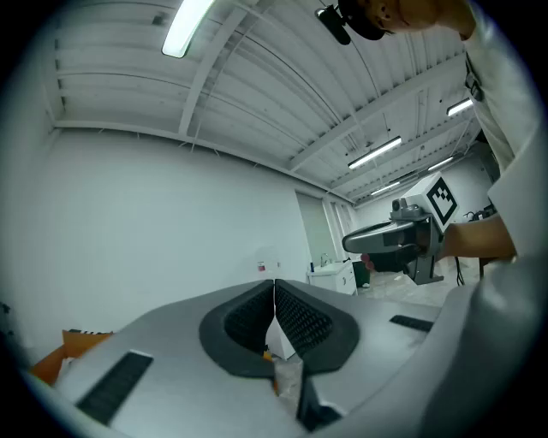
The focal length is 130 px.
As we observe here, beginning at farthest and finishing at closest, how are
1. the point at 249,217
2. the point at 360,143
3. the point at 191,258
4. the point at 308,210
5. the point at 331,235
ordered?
the point at 331,235
the point at 308,210
the point at 360,143
the point at 249,217
the point at 191,258

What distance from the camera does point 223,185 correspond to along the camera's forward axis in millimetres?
1772

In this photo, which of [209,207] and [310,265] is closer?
[209,207]

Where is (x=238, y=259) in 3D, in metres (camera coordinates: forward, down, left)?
(1.545, 0.540, 0.439)

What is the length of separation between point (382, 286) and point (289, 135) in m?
4.042

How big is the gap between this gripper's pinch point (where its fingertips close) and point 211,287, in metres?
1.490

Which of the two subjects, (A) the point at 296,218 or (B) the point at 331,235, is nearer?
(A) the point at 296,218

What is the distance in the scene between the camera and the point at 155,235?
3.388ft

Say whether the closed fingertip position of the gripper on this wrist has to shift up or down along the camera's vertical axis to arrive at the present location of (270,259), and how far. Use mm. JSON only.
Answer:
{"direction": "down", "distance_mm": 460}

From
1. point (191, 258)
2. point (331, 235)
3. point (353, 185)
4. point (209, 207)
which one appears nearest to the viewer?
point (191, 258)

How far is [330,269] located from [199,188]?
2394 millimetres

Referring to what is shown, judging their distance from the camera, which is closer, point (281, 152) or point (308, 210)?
point (281, 152)

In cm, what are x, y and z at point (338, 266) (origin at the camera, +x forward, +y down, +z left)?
(220.8, 94.5, -122.4)

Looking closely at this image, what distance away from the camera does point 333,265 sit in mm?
2401

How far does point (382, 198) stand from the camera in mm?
5106

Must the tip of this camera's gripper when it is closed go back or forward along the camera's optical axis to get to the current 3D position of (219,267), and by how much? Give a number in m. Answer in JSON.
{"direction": "forward", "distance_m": 1.253}

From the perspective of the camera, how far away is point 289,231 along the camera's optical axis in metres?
2.338

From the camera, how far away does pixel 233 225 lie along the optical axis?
1662 millimetres

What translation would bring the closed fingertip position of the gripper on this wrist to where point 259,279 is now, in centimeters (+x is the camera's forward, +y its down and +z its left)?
(151.0, 78.4, 20.3)

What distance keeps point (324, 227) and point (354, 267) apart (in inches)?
53.71

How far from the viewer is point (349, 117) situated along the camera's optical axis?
1671mm

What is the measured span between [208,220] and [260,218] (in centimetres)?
79.4

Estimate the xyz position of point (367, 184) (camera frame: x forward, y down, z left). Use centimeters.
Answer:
(462.7, -134.2, -390.9)

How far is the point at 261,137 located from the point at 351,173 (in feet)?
10.134

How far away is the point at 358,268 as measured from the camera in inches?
109.07

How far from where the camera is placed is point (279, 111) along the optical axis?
154.5 centimetres

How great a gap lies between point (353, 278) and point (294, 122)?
318.5 cm
